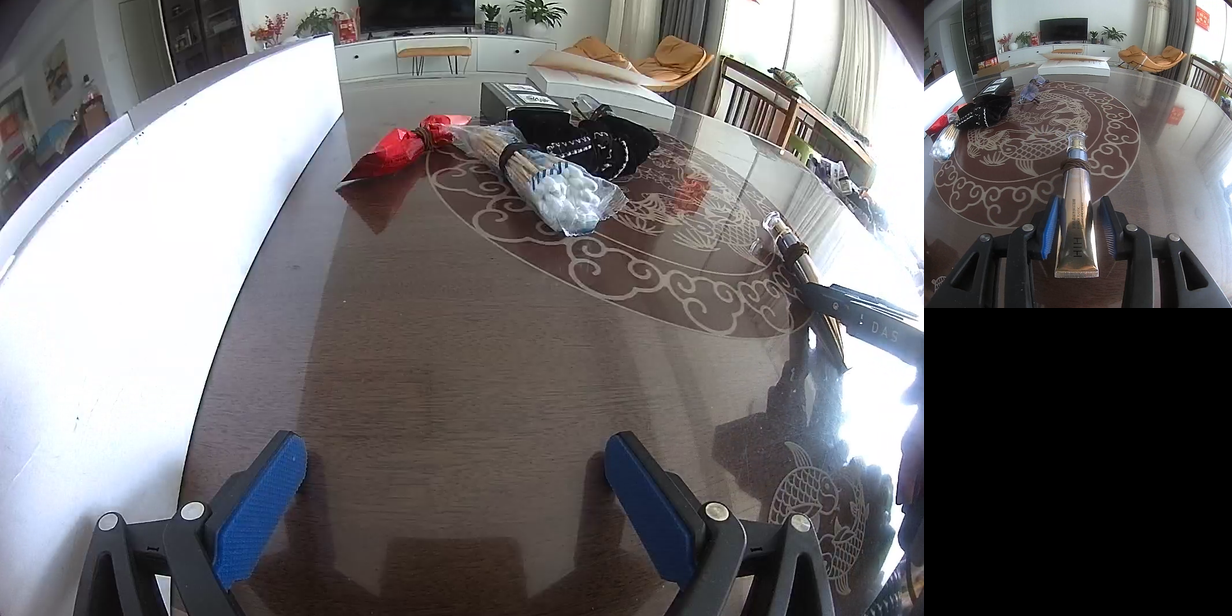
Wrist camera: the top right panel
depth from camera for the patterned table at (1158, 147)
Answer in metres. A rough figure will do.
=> 0.18
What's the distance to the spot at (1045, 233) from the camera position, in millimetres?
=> 70
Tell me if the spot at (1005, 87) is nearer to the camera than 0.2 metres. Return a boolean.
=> False
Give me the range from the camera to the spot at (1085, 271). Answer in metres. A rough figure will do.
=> 0.07
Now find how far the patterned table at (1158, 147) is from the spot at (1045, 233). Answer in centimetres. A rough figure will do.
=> 18
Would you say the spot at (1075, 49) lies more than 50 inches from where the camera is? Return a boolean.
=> True
